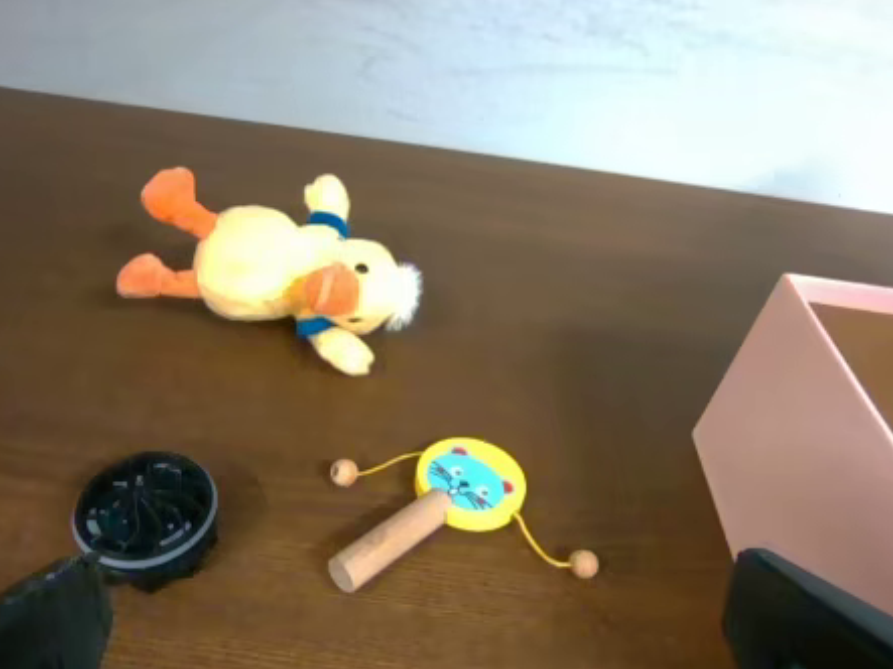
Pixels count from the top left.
right shift needed to reach the wooden handle? Reply YES or NO.
NO.
Align with the yellow plush duck: left or right?
Left.
How much does the wrist need to advance for the fingertips to be even with the yellow plush duck? (Unit: millimeters)
251mm.
how far forward must the claw go to be level with the wooden handle
(Unit: millimeters)
122mm.
